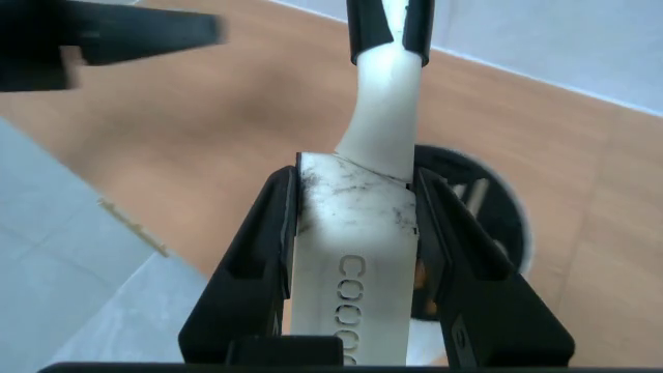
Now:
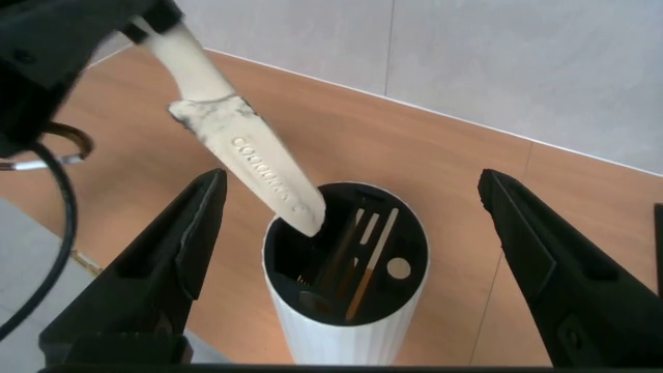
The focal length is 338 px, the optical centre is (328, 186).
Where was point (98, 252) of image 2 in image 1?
[138, 207]
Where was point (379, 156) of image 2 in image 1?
[436, 118]
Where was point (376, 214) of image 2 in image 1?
[462, 185]
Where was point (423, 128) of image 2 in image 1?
[487, 88]
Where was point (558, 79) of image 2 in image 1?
out of view
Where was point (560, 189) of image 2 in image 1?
[655, 164]
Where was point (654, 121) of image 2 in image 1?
out of view
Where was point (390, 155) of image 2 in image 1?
[448, 117]
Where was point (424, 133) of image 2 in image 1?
[488, 92]
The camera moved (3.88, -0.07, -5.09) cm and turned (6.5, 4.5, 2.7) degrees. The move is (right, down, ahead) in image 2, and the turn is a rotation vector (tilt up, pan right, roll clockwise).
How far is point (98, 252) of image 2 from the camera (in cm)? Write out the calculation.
Match in image 1: (138, 207)
Lens distortion: small
With the camera's turn undone = (138, 207) rotated by (-6.5, -4.5, -2.7) degrees = (100, 258)
Disparity in y = 258 − 252 = 6 px, too small to triangulate
Estimated depth ≈ 57.0 cm
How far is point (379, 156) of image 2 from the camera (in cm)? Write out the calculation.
Match in image 1: (436, 118)
Lens distortion: small
With the camera's turn undone = (436, 118) rotated by (-6.5, -4.5, -2.7) degrees = (404, 154)
Disparity in x = 404 − 379 = 25 px
Pixels from centre = 404 − 328 = 76 px
Depth = (focal length × move right − pixels from centre × move ahead) ÷ disparity = (338 × 3.88 − 76 × (-5.09)) ÷ 25 = (1311.44 − (-386.84)) ÷ 25 = 1698.28 ÷ 25 = 67.9 cm
